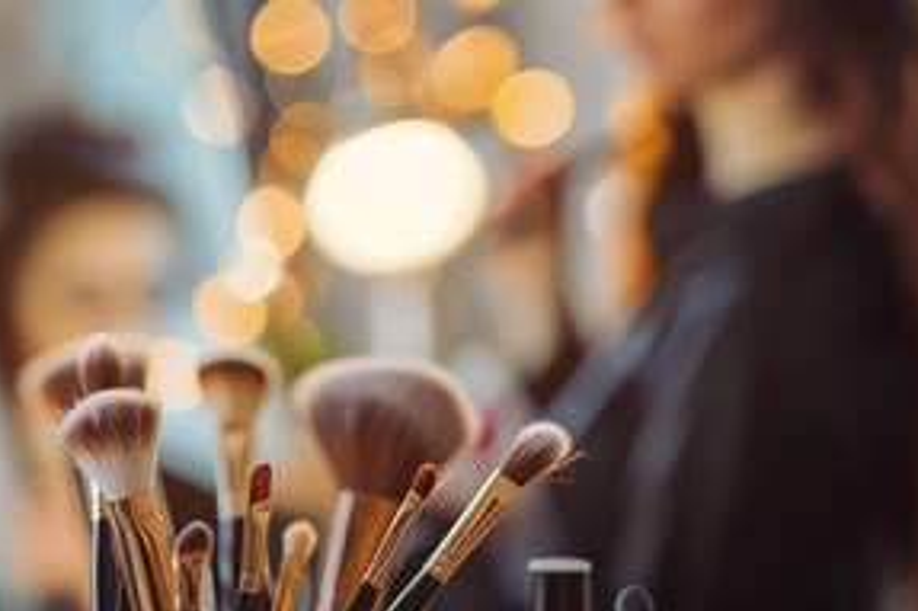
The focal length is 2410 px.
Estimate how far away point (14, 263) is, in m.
0.835
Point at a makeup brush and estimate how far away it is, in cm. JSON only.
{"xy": [107, 577], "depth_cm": 59.6}
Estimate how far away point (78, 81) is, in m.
0.895
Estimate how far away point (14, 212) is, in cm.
83.8
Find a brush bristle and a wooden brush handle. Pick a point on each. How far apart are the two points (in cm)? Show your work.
Brush bristle: at (385, 420), depth ≈ 62.1 cm
Wooden brush handle: at (103, 609), depth ≈ 59.5 cm
Difference across the image ≈ 8.4 cm
Depth difference = 62.1 - 59.5 = 2.6 cm
Distance = sqrt(difference across the image^2 + depth difference^2) = sqrt(8.4^2 + 2.6^2) = 8.8 cm
